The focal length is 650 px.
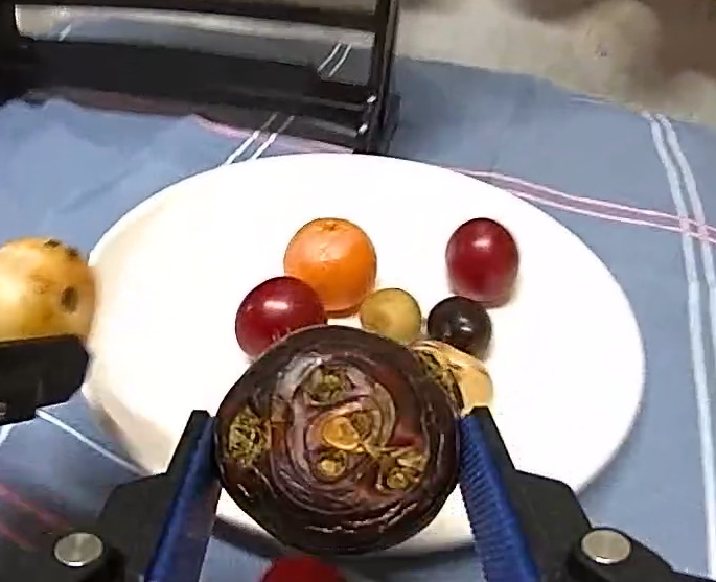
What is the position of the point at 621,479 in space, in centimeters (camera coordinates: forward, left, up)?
(24.4, -11.0, -7.9)

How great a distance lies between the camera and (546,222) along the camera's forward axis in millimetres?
341

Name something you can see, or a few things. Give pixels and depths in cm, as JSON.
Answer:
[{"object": "dark purple fruit", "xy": [339, 439], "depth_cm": 10.6}]

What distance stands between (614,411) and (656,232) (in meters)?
0.178

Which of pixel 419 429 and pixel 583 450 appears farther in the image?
pixel 583 450

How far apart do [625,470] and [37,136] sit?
17.62 inches

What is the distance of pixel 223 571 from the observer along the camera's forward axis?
0.208m

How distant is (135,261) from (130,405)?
0.090 meters

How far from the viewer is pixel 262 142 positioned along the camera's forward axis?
17.86 inches

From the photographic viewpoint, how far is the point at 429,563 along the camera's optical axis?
214 millimetres

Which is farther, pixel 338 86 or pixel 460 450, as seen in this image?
pixel 338 86

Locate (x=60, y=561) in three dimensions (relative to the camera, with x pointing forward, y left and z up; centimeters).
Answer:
(6.8, 3.7, -3.4)

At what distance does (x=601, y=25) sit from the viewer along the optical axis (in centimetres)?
92.1

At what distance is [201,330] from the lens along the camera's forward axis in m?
0.294

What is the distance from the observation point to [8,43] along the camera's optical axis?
0.465m

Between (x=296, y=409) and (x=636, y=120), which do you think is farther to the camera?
(x=636, y=120)

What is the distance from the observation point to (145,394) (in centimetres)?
25.5

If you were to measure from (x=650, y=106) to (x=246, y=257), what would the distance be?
88.3cm
